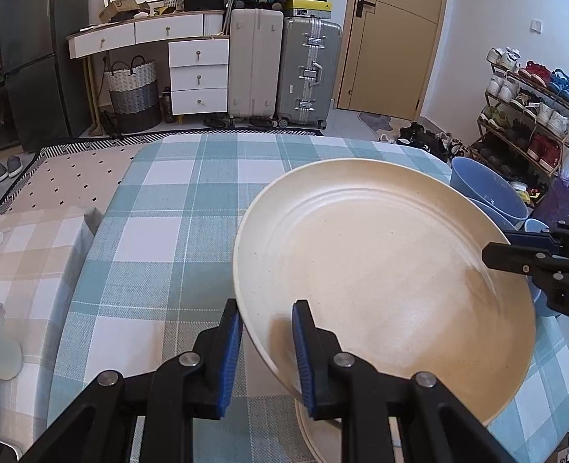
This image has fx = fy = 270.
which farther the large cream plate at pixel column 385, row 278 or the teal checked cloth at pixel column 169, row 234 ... The teal checked cloth.
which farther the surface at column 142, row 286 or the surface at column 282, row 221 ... The surface at column 142, row 286.
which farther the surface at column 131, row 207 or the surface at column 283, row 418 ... The surface at column 131, row 207.
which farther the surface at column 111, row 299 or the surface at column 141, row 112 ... The surface at column 141, row 112.
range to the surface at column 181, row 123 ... 182.6 cm.
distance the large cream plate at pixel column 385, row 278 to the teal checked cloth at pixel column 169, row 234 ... 29.8 cm.
